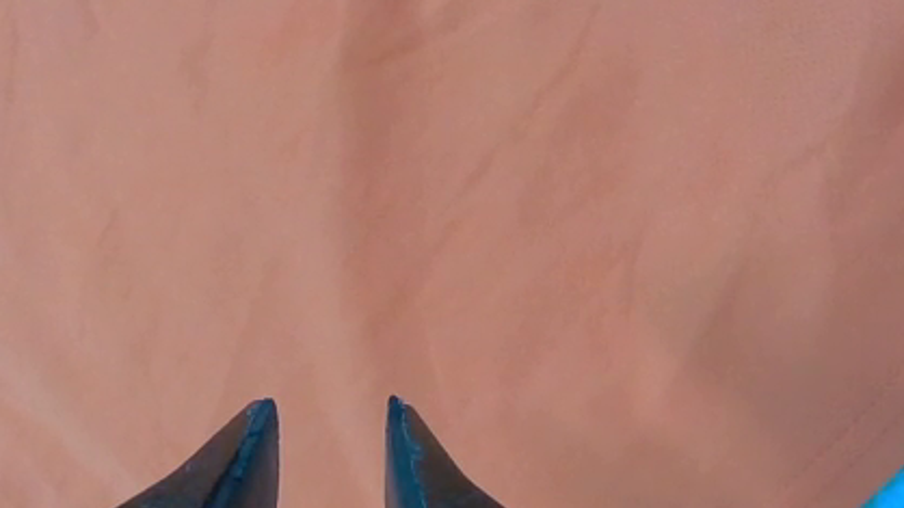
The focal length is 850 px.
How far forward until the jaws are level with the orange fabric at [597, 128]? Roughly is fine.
10 cm
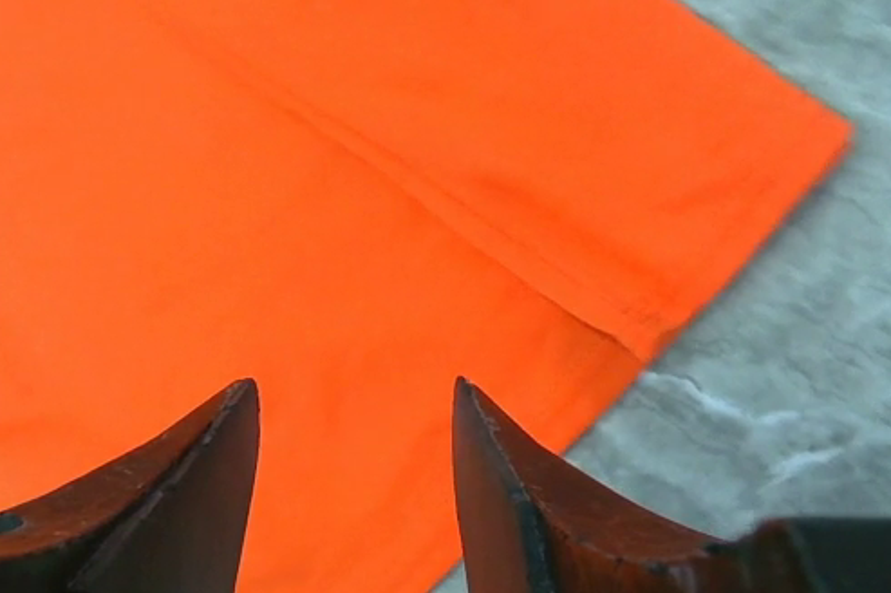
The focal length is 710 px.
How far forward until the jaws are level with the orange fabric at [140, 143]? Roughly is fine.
15 cm
